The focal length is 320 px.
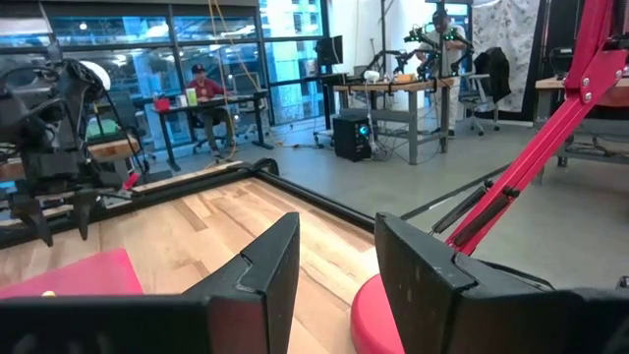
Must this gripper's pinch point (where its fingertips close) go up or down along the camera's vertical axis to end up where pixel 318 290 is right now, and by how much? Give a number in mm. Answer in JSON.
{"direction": "down", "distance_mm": 116}

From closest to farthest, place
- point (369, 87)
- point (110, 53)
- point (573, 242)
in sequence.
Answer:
point (573, 242), point (369, 87), point (110, 53)

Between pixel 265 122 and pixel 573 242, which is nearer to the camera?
pixel 573 242

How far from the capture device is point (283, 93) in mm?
4704

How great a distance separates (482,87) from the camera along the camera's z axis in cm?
389.8

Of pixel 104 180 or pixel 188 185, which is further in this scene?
pixel 188 185

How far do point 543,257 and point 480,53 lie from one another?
306.3 cm

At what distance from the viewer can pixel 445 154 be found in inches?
132.90

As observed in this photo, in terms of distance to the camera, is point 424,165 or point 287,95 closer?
point 424,165

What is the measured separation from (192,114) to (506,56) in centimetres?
395.5

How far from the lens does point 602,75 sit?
28.9 cm

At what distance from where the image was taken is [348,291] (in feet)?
1.224

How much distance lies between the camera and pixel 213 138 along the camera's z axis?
4.068 meters

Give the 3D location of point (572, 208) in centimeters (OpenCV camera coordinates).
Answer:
(170.6, 20.8, 207.7)

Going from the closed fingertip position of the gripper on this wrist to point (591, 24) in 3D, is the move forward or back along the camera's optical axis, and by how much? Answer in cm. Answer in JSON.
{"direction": "forward", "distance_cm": 16.9}

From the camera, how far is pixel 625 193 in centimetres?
221.1

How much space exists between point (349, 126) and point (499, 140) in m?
1.765

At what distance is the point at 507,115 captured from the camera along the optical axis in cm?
403.9

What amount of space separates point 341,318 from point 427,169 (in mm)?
2878

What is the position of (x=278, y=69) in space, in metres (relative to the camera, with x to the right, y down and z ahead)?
(-0.501, -1.571, 4.646)

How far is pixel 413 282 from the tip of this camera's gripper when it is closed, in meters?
0.032

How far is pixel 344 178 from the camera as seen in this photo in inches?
119.21

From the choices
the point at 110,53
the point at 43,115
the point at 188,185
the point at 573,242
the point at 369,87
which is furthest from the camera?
the point at 110,53

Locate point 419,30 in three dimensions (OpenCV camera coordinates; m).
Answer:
(0.980, -1.351, 2.932)

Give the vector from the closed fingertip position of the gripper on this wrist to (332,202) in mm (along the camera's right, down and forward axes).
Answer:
(27, 28, 498)

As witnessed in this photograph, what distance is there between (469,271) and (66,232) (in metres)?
0.765
